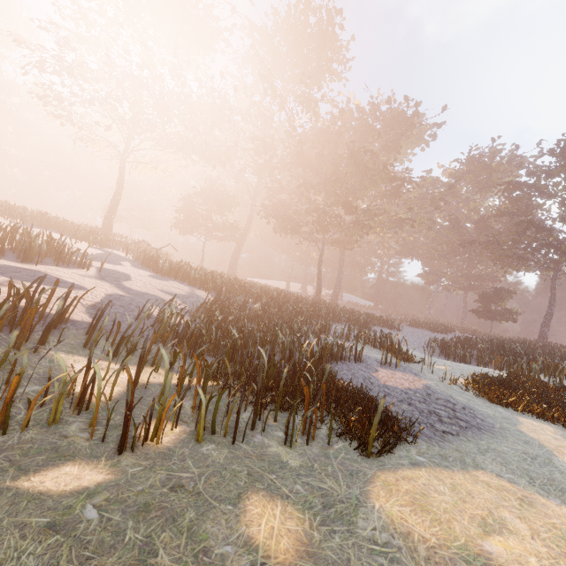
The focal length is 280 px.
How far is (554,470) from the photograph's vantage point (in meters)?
5.33

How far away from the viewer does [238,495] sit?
3543 millimetres

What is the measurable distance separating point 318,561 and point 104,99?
3119cm

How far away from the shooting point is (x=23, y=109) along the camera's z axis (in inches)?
2355

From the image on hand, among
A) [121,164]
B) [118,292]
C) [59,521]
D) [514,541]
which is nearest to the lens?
[59,521]

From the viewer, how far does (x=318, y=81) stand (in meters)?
41.6

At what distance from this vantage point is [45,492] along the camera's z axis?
121 inches

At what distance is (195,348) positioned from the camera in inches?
328

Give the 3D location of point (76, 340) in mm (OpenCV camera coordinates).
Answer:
(-4786, 1322, 6559)

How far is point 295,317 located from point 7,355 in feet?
49.2

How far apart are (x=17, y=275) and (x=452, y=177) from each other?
2434 inches

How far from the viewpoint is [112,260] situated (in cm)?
1866

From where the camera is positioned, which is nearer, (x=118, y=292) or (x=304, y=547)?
(x=304, y=547)

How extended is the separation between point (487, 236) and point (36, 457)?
153 feet

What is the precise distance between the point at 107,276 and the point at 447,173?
59.8 meters

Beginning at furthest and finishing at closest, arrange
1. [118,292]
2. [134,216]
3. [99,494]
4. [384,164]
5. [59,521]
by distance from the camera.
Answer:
[134,216]
[384,164]
[118,292]
[99,494]
[59,521]

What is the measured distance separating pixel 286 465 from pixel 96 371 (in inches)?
126

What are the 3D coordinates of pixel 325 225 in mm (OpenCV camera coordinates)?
(5418, -7206, 35750)

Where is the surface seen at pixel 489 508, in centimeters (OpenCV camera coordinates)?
(292, 318, 400)

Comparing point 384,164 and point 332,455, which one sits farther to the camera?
point 384,164

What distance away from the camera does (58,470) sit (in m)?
3.41

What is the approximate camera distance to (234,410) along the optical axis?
5.84 meters

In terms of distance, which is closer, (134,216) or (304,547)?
(304,547)
